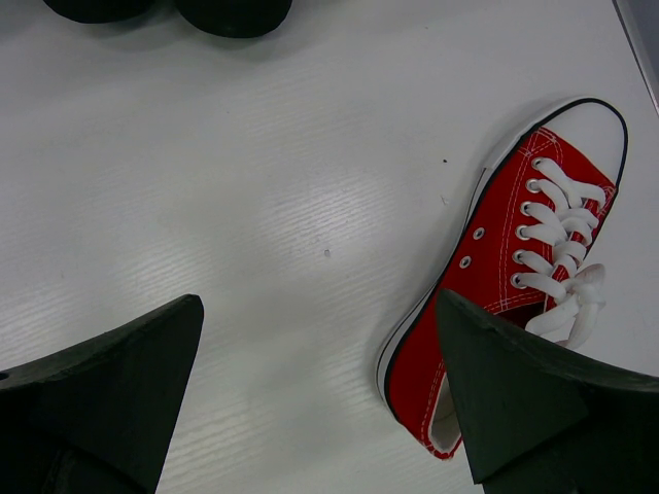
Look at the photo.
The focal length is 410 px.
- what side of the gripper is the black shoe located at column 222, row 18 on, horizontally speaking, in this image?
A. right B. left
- B
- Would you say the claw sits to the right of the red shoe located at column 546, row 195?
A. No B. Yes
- A
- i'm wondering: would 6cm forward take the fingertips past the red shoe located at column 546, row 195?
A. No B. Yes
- A
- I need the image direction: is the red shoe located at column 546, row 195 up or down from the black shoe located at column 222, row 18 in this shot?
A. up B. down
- B
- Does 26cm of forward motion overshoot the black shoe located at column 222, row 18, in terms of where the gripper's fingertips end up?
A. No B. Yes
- B
